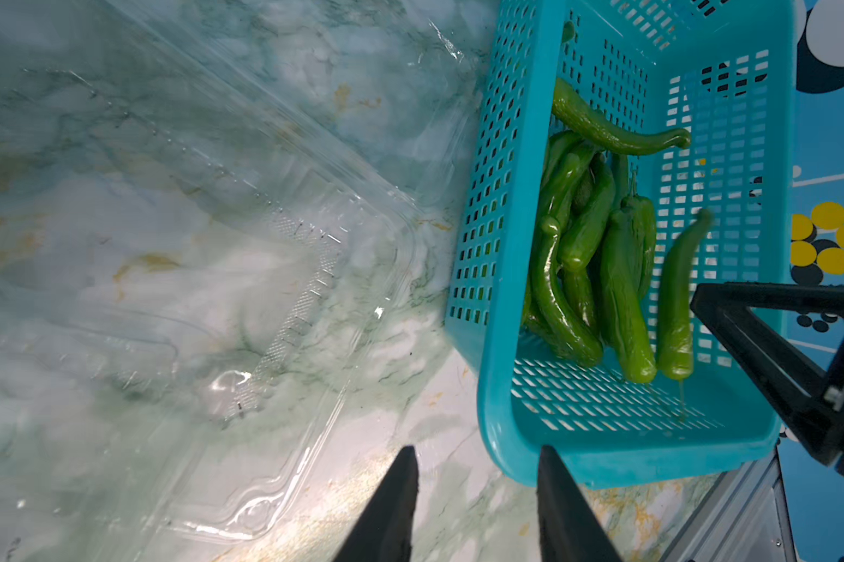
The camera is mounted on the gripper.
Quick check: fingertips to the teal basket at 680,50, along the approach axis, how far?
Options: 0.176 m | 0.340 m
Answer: 0.340 m
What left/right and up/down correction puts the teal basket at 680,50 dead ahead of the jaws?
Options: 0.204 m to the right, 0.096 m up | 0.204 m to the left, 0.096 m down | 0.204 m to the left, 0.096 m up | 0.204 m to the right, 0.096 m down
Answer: 0.204 m to the right, 0.096 m up
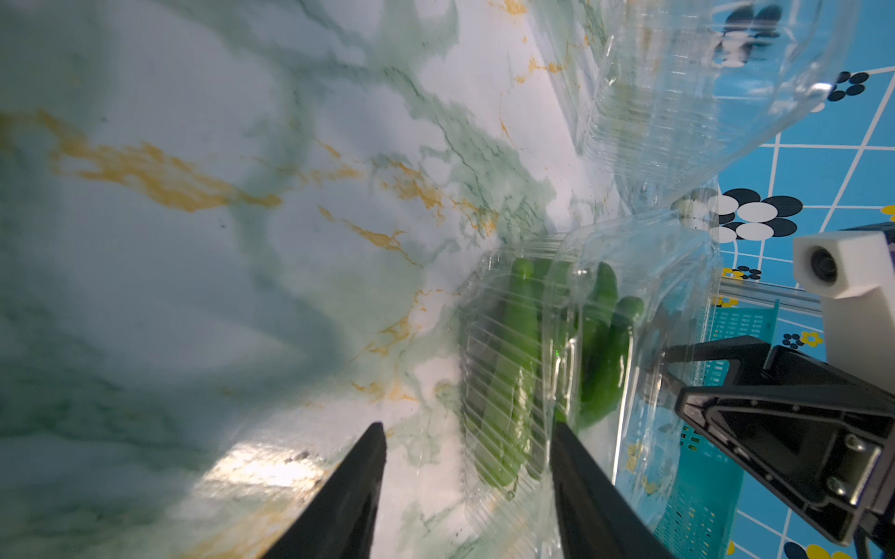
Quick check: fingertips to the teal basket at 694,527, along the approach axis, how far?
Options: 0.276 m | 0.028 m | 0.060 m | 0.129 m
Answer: 0.129 m
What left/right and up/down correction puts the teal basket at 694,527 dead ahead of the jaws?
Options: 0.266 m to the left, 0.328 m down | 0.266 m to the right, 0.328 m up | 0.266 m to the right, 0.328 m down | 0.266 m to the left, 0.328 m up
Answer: 0.266 m to the right, 0.328 m down
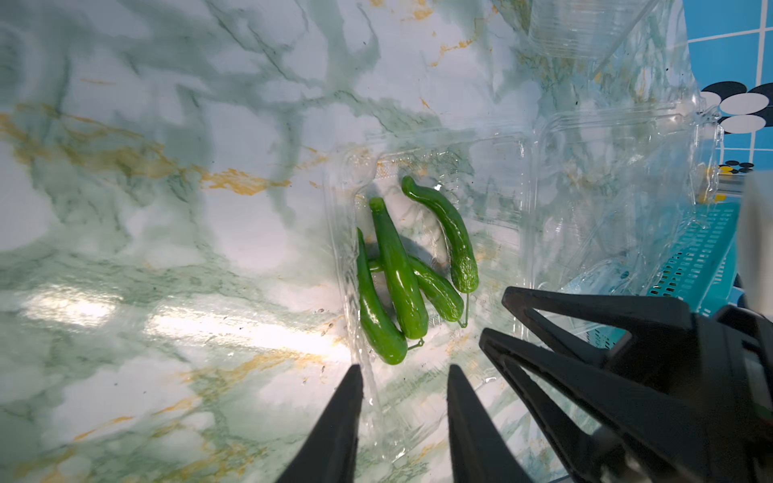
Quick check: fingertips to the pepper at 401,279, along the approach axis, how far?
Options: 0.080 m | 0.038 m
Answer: 0.080 m
